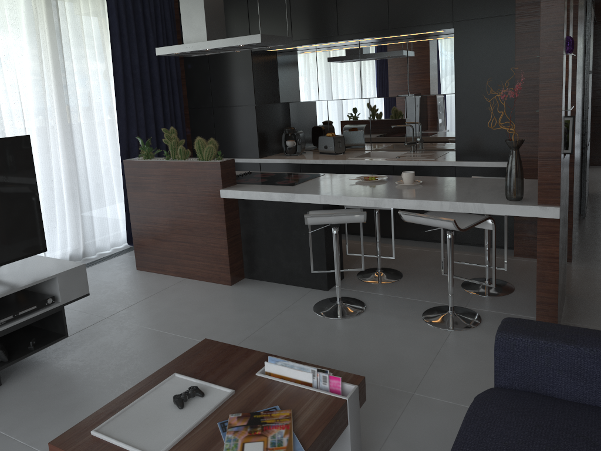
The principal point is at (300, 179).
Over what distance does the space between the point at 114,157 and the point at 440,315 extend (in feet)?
11.5

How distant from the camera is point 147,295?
3.91 metres

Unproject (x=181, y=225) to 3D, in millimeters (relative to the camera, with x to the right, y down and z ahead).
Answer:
(-953, 372, 4137)

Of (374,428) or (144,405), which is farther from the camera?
(374,428)

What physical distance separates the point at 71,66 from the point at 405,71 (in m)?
3.11

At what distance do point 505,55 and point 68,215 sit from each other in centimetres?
403

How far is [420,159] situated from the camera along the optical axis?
185 inches

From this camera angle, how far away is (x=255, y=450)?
161 centimetres

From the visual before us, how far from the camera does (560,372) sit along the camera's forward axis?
1.85 meters

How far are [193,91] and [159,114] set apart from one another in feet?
1.62

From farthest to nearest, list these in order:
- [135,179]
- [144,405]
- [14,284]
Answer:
[135,179]
[14,284]
[144,405]

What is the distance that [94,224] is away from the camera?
502 cm

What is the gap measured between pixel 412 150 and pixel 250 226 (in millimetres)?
2009

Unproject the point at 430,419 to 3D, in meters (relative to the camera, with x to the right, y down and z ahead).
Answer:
(0.57, 1.05, 2.26)

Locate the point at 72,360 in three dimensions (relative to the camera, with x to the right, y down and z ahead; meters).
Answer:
(-1.31, 1.04, 2.98)

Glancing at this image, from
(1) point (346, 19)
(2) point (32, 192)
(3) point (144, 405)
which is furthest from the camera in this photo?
(1) point (346, 19)

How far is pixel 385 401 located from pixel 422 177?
181cm

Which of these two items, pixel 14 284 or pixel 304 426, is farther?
pixel 14 284

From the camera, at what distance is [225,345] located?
233 centimetres

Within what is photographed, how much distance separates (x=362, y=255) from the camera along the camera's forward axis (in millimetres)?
3585

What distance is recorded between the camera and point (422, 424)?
7.30ft

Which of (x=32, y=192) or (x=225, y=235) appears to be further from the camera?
(x=225, y=235)

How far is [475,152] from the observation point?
437cm
